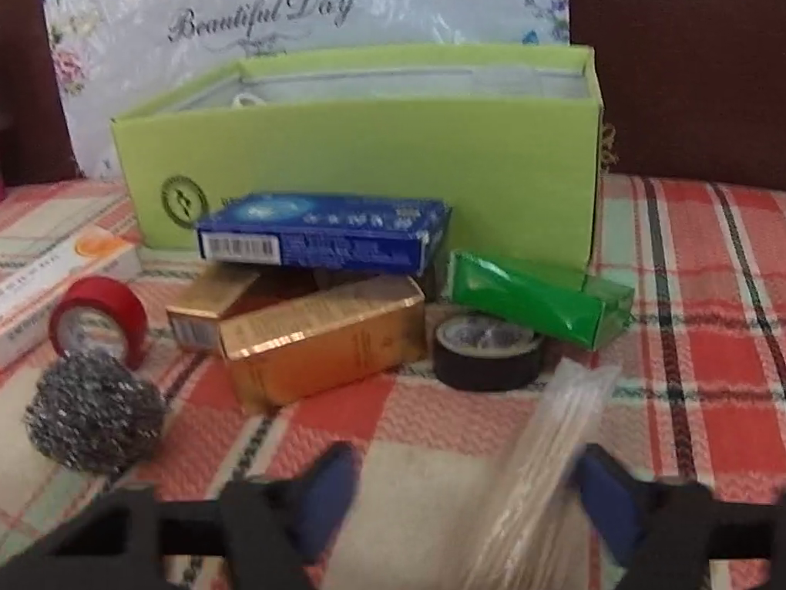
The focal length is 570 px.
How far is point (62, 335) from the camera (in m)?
0.210
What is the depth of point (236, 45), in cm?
40.0
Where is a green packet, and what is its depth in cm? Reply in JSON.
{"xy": [562, 303], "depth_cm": 20.9}
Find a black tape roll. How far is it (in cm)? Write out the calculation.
Position in the image: (477, 352)
Edges: (433, 352), (542, 352)
Size in pixels = 542 − 433 = 109 px
True size ≈ 4.2 cm
Distance = focal length × true size / size in pixels = 570 × 4.2 / 109 = 22.0 cm
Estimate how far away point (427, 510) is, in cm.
17.5
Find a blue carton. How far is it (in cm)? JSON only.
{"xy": [284, 230], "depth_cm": 23.6}
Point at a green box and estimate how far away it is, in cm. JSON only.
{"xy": [511, 156], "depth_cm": 25.3}
